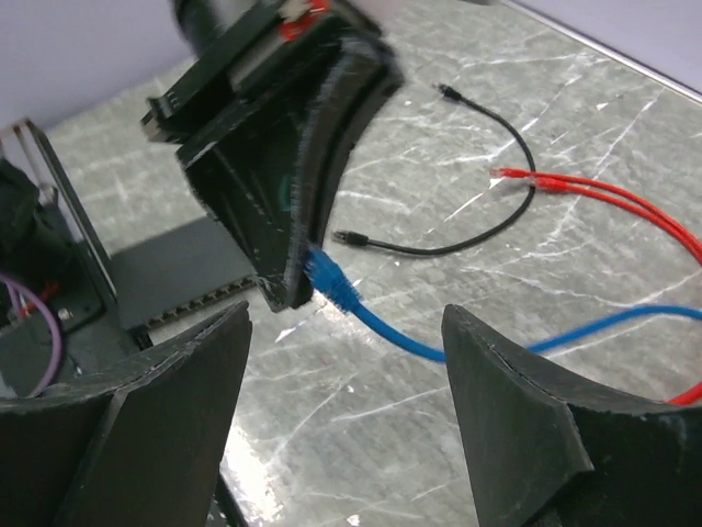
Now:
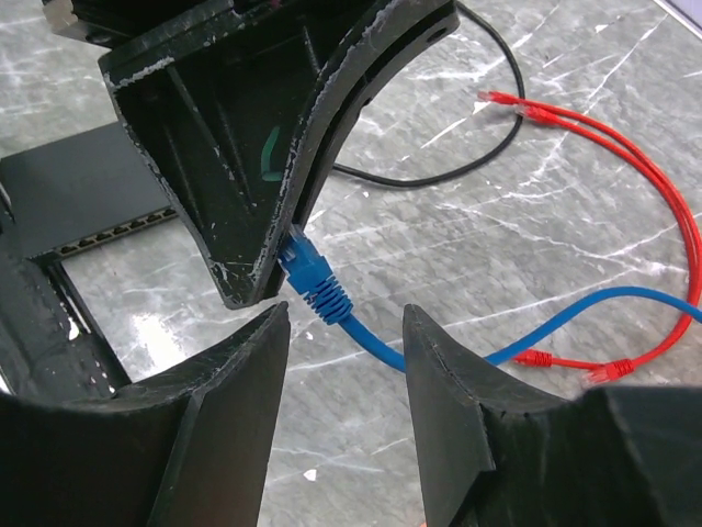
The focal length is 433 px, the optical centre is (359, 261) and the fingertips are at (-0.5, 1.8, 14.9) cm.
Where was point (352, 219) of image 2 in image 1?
[386, 285]
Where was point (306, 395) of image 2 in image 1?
[348, 443]
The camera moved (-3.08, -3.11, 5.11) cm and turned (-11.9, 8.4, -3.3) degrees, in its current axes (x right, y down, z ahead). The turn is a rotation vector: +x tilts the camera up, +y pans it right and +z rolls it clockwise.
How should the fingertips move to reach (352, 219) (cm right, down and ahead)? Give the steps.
Match in image 1: (386, 285)
Lens distortion: small
Without the rotation = (386, 285) rotated by (11.9, -8.4, 3.3) degrees = (323, 194)
Disparity in x = 323 - 352 = -29 px
Pixels from centre = 323 - 359 = -36 px
Depth = (focal length * move right - pixels from centre * move ahead) / disparity = (433 * (-3.08) - (-36) * 5.11) / (-29) = (-1333.64 - (-183.96)) / (-29) = -1149.68 / (-29) = 39.6 cm
Right of the camera = (x - centre x) * depth / focal length = (352 - 359) * 39.6 / 433 = -0.6 cm
Down from the camera = (y - centre y) * depth / focal length = (219 - 261) * 39.6 / 433 = -3.8 cm
Offset = (right, down, depth) - fingertips = (-0.6, -3.8, 39.6) - (-0.5, 1.8, 14.9) = (-0.1, -5.6, 24.7) cm
If I closed now, would that point be between the fingertips? no
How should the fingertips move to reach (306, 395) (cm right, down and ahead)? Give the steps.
Match in image 1: (348, 443)
Lens distortion: small
Without the rotation = (348, 443) rotated by (11.9, -8.4, 3.3) degrees = (279, 344)
Disparity in y = 344 - 395 = -51 px
Pixels from centre = 344 - 261 = 83 px
Depth = (focal length * move down - pixels from centre * move ahead) / disparity = (433 * (-3.11) - 83 * 5.11) / (-51) = (-1346.63 - 424.13) / (-51) = -1770.76 / (-51) = 34.7 cm
Right of the camera = (x - centre x) * depth / focal length = (306 - 359) * 34.7 / 433 = -4.2 cm
Down from the camera = (y - centre y) * depth / focal length = (395 - 261) * 34.7 / 433 = 10.7 cm
Offset = (right, down, depth) - fingertips = (-4.2, 10.7, 34.7) - (-0.5, 1.8, 14.9) = (-3.7, 8.9, 19.8) cm
If I closed now, would that point be between the fingertips? no
